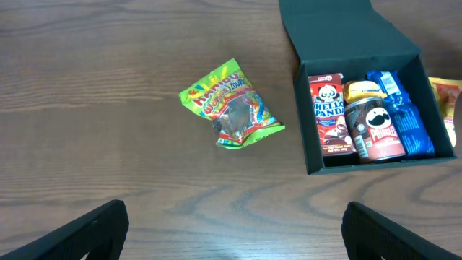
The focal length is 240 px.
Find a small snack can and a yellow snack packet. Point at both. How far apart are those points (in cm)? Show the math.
Small snack can: at (371, 128), depth ~ 36.8 cm
Yellow snack packet: at (358, 89), depth ~ 39.8 cm
Gap across the image ~ 6.7 cm
Depth gap = 39.8 - 36.8 = 3.0 cm
Total distance = sqrt(gap across the image**2 + depth gap**2) = sqrt(6.7**2 + 3.0**2) = 7.3 cm
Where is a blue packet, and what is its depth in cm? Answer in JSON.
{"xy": [401, 109], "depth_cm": 39.1}
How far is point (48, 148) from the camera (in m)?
0.468
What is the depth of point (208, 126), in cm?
45.8
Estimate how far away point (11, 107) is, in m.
0.501
